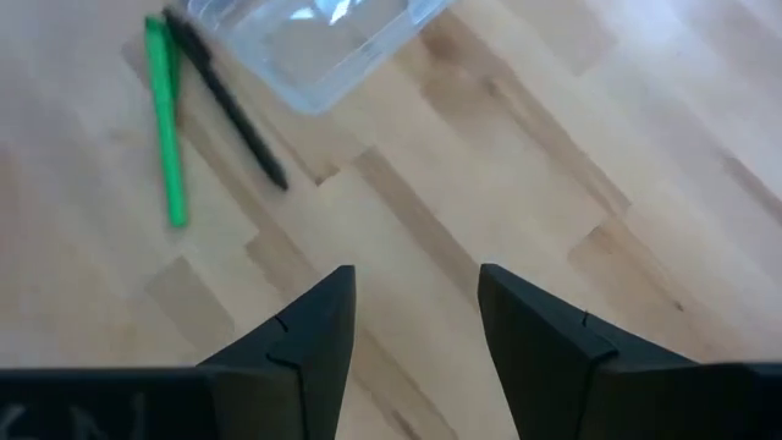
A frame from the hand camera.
Prompt: To close up the space between the gripper and the green pen at pixel column 161, row 56, which way should the gripper move sideways?
[a] right
[b] left
Response: b

Prompt: Which side should the black pen at pixel column 186, row 37 be moved toward, right or left in this photo, to come in line with the gripper?
[a] left
[b] right
Response: b

Prompt: Quick question: up or down in the image to get the gripper closer to the green pen at pixel column 161, row 56?
[a] down
[b] up
Response: b

Prompt: Does a 16 inches forward stroke of the gripper carry the fingertips past the black pen at pixel column 186, row 37?
[a] Yes
[b] No
Response: a

